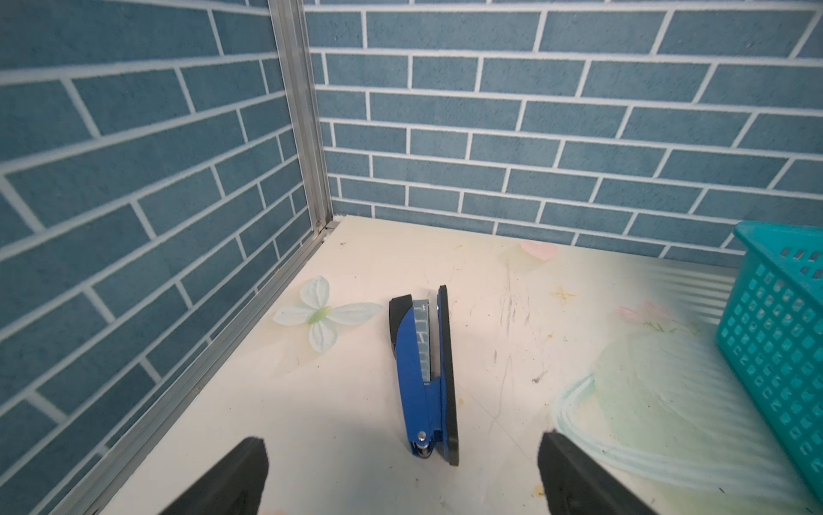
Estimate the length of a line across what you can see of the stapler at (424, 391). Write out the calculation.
Real span ~ 13.3 cm
Edges: (417, 299), (429, 455)
Span in the image = sqrt((429 - 417)**2 + (455 - 299)**2) = 156 px
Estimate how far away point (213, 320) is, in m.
0.36
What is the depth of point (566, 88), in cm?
35.7
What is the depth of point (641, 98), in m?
0.34
